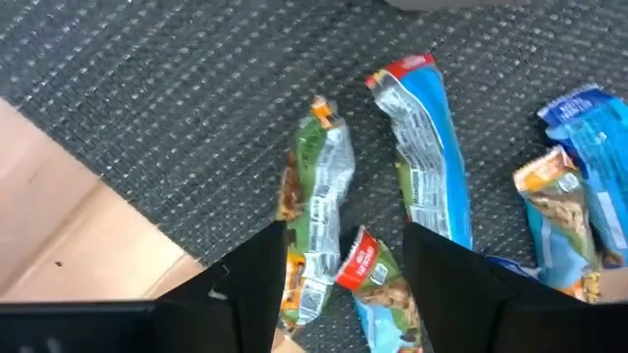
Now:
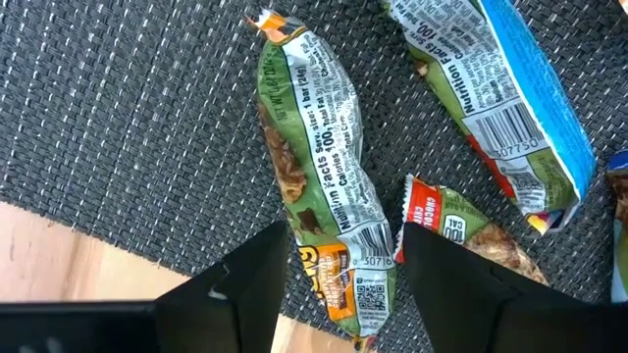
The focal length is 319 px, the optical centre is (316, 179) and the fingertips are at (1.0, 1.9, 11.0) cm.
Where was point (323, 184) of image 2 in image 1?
[311, 218]
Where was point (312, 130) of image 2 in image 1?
[318, 182]
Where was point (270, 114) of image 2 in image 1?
[298, 163]
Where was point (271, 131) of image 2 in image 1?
[291, 173]
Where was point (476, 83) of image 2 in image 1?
[425, 189]
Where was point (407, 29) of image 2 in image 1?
[400, 143]
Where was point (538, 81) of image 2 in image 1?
[457, 206]
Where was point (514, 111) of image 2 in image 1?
[440, 216]
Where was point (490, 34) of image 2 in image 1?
[442, 169]
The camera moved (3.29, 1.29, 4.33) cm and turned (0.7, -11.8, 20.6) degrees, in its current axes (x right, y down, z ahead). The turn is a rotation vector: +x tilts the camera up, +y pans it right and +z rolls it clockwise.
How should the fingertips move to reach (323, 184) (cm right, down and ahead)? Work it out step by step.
Same point in image 1: (311, 218)
Lens distortion: small
Corrected for the turn = (311, 218) rotated by (-0.7, 11.8, -20.6) degrees = (391, 210)
Disparity in x = 391 - 323 = 68 px
Pixels from centre = 391 - 316 = 75 px
Depth = (focal length * move right - pixels from centre * move ahead) / disparity = (319 * 3.29 - 75 * 4.33) / 68 = (1049.51 - 324.75) / 68 = 724.76 / 68 = 10.7 cm
Right of the camera = (x - centre x) * depth / focal length = (323 - 316) * 10.7 / 319 = 0.2 cm
Down from the camera = (y - centre y) * depth / focal length = (184 - 179) * 10.7 / 319 = 0.2 cm
From the fingertips = (right, down, depth) - fingertips = (0.2, 0.2, 10.7) - (1.0, 1.9, 11.0) = (-0.8, -1.7, -0.3) cm
Would closing now pinch that exact spot? maybe
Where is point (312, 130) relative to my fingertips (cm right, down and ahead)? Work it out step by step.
Same point in image 1: (318, 182)
Lens distortion: small
Corrected for the turn = (318, 182) rotated by (-0.7, 11.8, -20.6) degrees = (385, 173)
Disparity in x = 385 - 312 = 73 px
Pixels from centre = 385 - 316 = 69 px
Depth = (focal length * move right - pixels from centre * move ahead) / disparity = (319 * 3.29 - 69 * 4.33) / 73 = (1049.51 - 298.77) / 73 = 750.74 / 73 = 10.3 cm
Right of the camera = (x - centre x) * depth / focal length = (312 - 316) * 10.3 / 319 = -0.1 cm
Down from the camera = (y - centre y) * depth / focal length = (130 - 179) * 10.3 / 319 = -1.6 cm
From the fingertips = (right, down, depth) - fingertips = (-0.1, -1.6, 10.3) - (1.0, 1.9, 11.0) = (-1.1, -3.5, -0.7) cm
Would closing now pinch that exact spot? no
